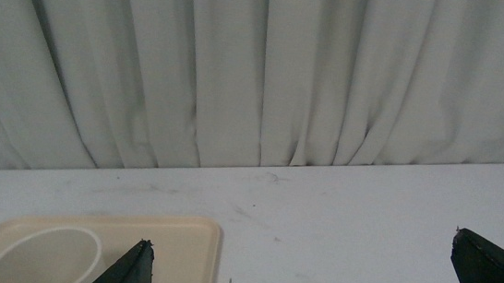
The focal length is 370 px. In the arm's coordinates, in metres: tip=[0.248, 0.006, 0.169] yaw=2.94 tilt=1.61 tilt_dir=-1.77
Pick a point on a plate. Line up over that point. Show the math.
Plate: at (185, 276)
Going straight down, the gripper lands: below the picture
Offset right in the picture ≈ -0.100 m
Offset up in the picture ≈ 0.239 m
Picture right, in the arm's axes = (cos(yaw), sin(yaw)) = (cos(2.94), sin(2.94)) = (-0.980, 0.200)
Picture up, in the arm's axes = (-sin(yaw), cos(yaw)) = (-0.200, -0.980)
Move = offset right · picture right + offset up · picture up = -0.100 · (-0.980, 0.200) + 0.239 · (-0.200, -0.980) = (0.050, -0.254) m
Goal = tip + move = (0.248, 0.006) + (0.050, -0.254) = (0.298, -0.248) m
Distance to move = √(0.050² + (-0.254)²) = 0.259 m
Lined up before the move (within 0.02 m)? 0.259 ≥ 0.02, so no
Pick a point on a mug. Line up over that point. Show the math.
Mug: at (41, 264)
Going straight down, the gripper lands: below the picture
Offset right in the picture ≈ -0.235 m
Offset up in the picture ≈ 0.201 m
Picture right, in the arm's axes = (cos(yaw), sin(yaw)) = (cos(2.94), sin(2.94)) = (-0.980, 0.200)
Picture up, in the arm's axes = (-sin(yaw), cos(yaw)) = (-0.200, -0.980)
Move = offset right · picture right + offset up · picture up = -0.235 · (-0.980, 0.200) + 0.201 · (-0.200, -0.980) = (0.190, -0.244) m
Goal = tip + move = (0.248, 0.006) + (0.190, -0.244) = (0.438, -0.238) m
Distance to move = √(0.190² + (-0.244)²) = 0.309 m
Lined up before the move (within 0.02 m)? 0.309 ≥ 0.02, so no
